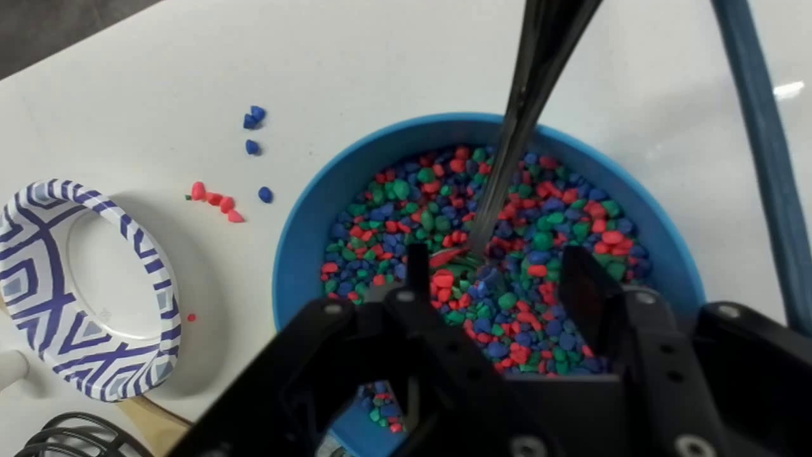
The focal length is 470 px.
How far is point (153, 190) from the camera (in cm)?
30.6
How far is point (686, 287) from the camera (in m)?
0.163
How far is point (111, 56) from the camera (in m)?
0.289
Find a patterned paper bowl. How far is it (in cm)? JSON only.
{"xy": [114, 360], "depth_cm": 33.3}
